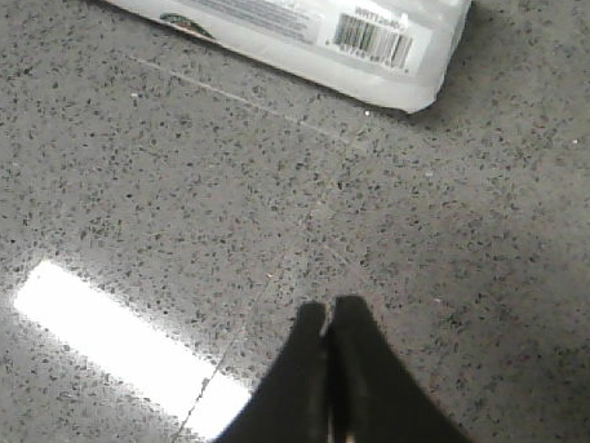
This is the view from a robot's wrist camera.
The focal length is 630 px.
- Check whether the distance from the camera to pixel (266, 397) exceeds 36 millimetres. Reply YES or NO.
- YES.
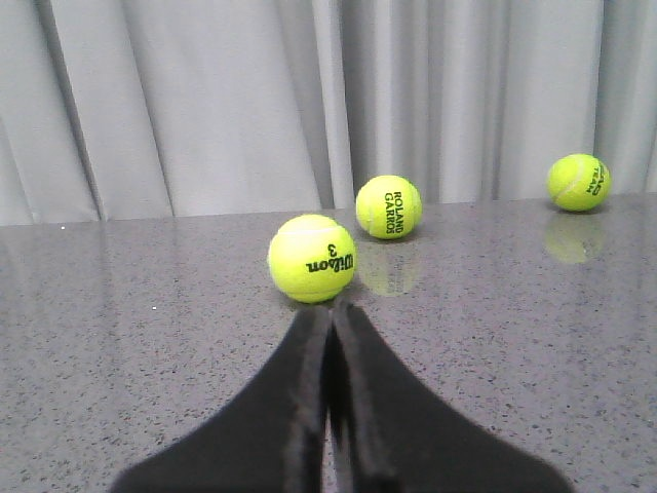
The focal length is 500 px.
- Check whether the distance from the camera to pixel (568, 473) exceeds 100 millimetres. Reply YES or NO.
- YES.
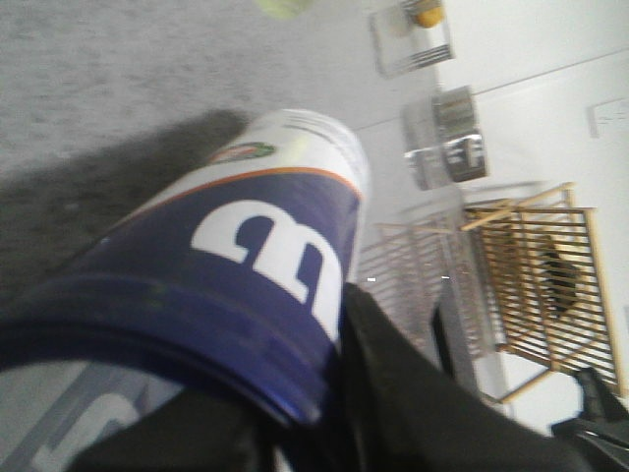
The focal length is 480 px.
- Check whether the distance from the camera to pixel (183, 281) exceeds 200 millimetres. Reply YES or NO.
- NO.
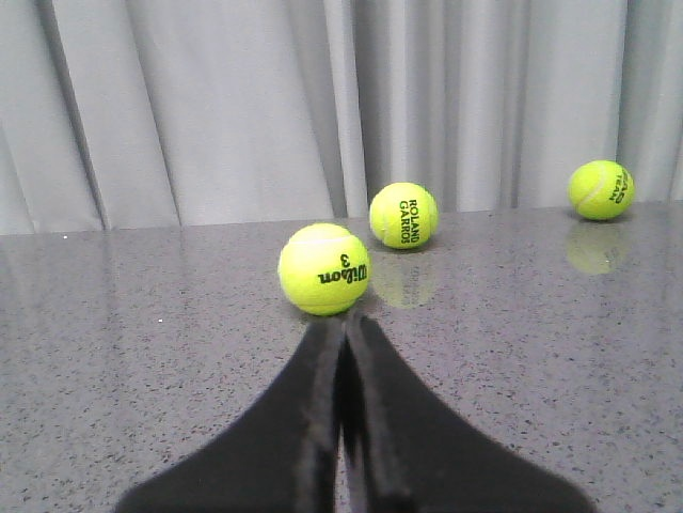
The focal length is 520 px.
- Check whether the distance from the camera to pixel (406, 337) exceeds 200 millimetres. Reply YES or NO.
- YES.
